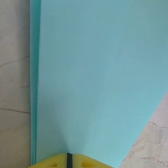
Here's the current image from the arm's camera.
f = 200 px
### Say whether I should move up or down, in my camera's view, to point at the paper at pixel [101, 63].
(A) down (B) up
B

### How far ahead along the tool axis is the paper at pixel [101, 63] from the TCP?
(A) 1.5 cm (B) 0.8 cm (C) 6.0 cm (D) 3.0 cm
D

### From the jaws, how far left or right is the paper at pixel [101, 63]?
right by 1.6 cm

